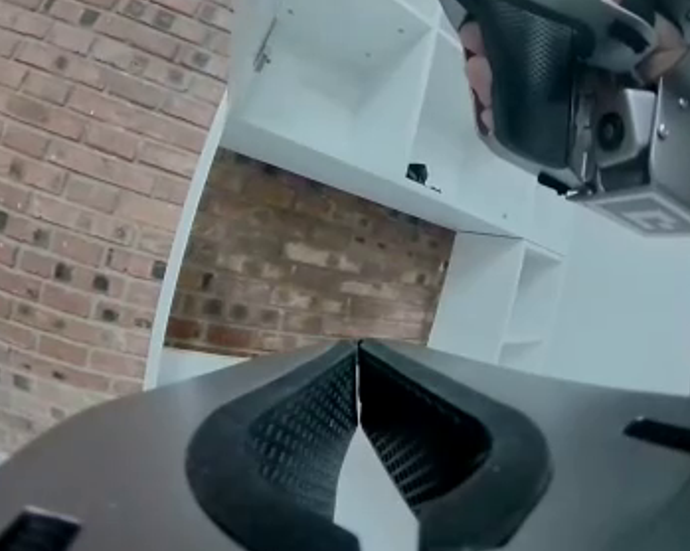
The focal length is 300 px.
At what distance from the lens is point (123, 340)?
600 mm

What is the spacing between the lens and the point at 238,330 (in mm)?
716

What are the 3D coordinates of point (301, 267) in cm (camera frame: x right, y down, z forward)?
(-10.8, -1.8, 74.8)

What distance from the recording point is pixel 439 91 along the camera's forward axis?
63.7 centimetres

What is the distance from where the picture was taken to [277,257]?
714mm

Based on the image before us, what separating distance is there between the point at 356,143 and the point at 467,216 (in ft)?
0.94

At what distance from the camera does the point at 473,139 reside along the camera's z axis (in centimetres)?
80.0

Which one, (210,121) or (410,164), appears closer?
(210,121)

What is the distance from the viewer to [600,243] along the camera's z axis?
3.200ft

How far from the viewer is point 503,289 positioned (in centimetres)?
70.6

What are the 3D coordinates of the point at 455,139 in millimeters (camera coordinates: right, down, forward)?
(338, -401, 796)

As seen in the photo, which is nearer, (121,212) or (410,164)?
(121,212)

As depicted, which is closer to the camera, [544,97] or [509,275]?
[544,97]

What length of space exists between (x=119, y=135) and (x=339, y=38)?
0.52 m

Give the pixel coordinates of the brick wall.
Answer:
(22, 91)

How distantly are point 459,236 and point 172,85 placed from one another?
2.763 feet

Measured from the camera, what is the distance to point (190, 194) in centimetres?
32.5

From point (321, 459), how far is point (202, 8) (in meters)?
0.82
